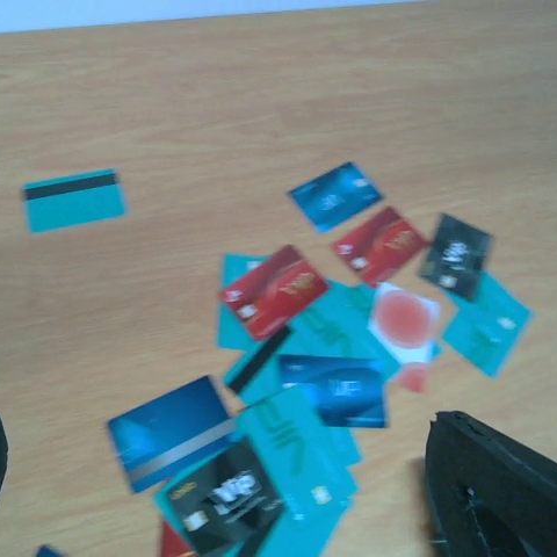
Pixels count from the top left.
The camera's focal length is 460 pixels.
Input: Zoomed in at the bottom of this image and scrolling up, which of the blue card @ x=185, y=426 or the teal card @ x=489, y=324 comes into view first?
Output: The blue card
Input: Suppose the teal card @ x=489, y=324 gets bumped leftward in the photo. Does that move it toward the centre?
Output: Yes
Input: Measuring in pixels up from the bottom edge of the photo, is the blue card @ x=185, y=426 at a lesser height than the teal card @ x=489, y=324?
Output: Yes
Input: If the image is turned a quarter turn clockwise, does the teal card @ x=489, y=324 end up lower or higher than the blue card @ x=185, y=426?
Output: Lower
